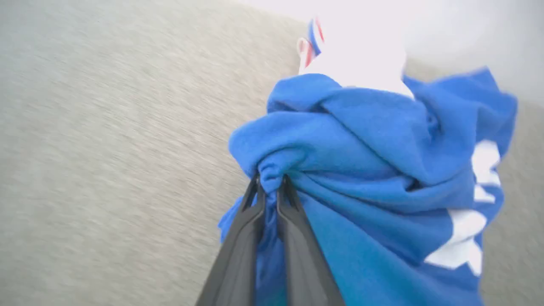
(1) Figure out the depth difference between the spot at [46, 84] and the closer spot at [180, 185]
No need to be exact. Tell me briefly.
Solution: 0.03 m, approximately.
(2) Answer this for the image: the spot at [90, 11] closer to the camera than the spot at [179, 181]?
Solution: Nope.
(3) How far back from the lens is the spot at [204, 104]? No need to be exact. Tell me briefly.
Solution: Roughly 0.18 m.
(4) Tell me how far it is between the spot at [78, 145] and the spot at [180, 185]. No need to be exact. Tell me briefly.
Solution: The distance is about 0.09 m.
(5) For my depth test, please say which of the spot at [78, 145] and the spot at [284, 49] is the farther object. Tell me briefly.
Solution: The spot at [284, 49] is the more distant one.
